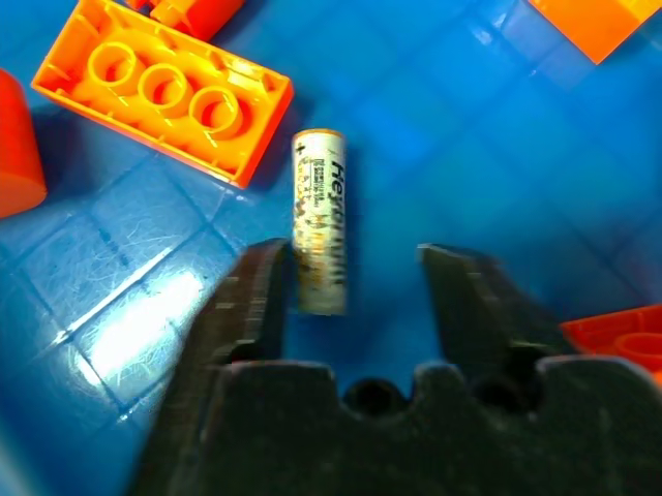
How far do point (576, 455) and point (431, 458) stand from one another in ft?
0.058

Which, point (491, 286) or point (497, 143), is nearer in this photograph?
point (491, 286)

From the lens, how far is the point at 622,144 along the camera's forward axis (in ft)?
0.417

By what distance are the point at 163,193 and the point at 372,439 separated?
0.312 ft

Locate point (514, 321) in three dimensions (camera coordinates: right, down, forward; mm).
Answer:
(34, 13, 73)

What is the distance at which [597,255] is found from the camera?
12.1 cm

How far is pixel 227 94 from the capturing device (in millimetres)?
108

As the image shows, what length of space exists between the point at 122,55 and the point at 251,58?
0.120 ft

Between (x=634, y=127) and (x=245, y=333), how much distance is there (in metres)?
0.137

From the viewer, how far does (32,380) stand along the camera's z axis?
109mm

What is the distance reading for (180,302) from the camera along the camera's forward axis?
4.53 inches

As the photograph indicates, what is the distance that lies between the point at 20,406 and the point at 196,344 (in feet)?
0.247

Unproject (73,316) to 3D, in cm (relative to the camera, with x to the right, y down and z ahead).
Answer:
(-7.0, 1.9, 11.3)

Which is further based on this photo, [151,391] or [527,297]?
[151,391]

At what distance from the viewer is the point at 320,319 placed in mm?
116

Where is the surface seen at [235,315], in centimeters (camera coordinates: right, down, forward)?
(-1.6, 1.2, 7.4)

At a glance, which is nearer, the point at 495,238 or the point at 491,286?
the point at 491,286

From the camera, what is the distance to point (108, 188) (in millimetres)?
119

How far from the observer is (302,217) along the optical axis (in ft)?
0.359

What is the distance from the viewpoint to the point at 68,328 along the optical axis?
0.113m

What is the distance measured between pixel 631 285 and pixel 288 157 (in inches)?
4.26
